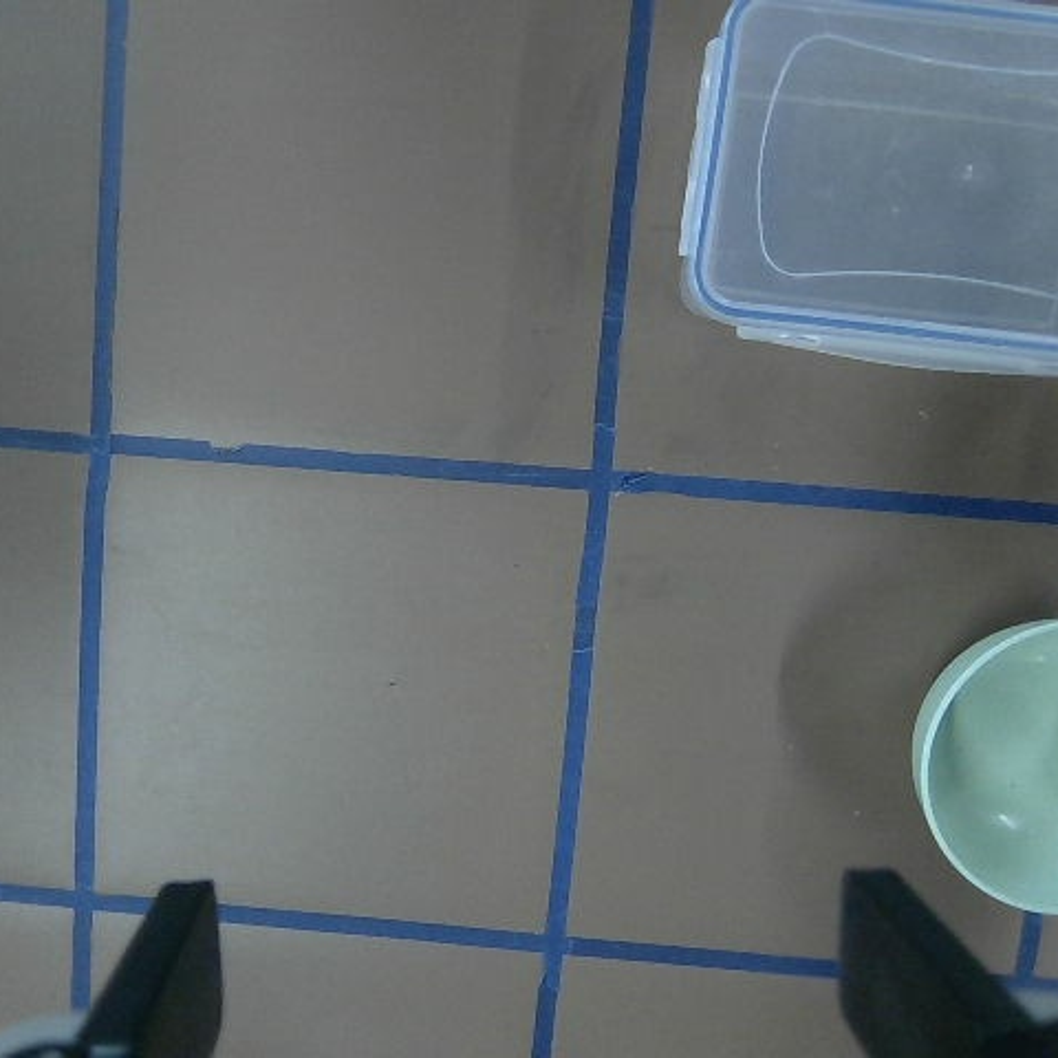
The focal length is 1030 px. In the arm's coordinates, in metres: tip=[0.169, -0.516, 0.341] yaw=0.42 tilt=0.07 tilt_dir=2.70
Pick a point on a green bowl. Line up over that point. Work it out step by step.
Green bowl: pixel (1032, 726)
Spot straight below the gripper: (506, 604)
Offset right in the picture ~ 0.253 m
Offset up in the picture ~ -0.064 m
Picture right, in the arm's axes = (cos(yaw), sin(yaw)) = (cos(0.42), sin(0.42)) = (0.913, 0.408)
Picture up, in the arm's axes = (-sin(yaw), cos(yaw)) = (-0.408, 0.913)
Move = offset right * picture right + offset up * picture up = 0.253 * (0.913, 0.408) + (-0.064) * (-0.408, 0.913) = (0.257, 0.045) m
New position = tip + move = (0.169, -0.516) + (0.257, 0.045) = (0.426, -0.471) m
Distance to move = sqrt(0.257**2 + 0.045**2) = 0.261 m
Lined up before the move (within 0.02 m)? 0.261 >= 0.02, so no
